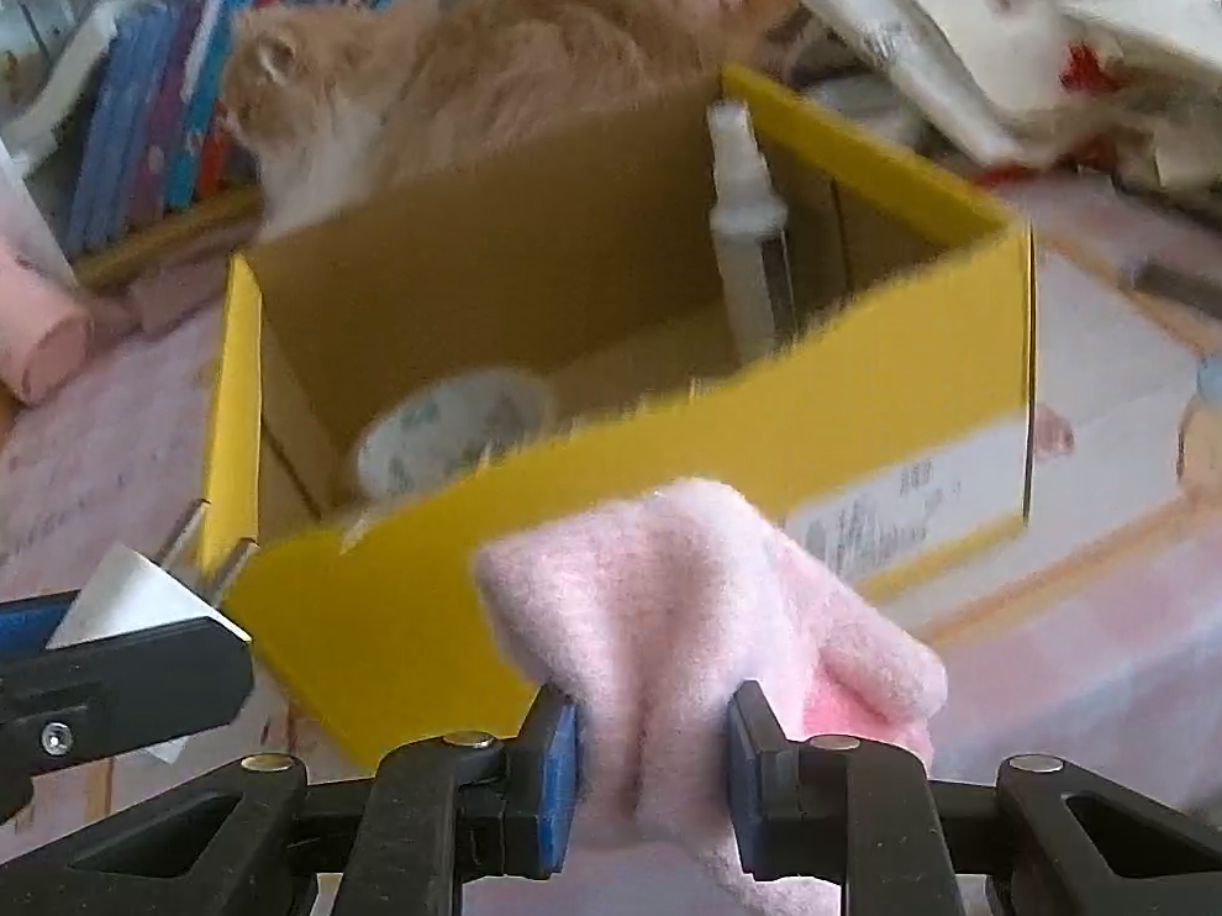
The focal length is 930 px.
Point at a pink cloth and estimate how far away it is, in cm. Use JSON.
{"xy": [701, 611], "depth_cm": 14.1}
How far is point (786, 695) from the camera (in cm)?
14.0
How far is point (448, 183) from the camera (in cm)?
38.4
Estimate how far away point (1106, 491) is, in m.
0.310
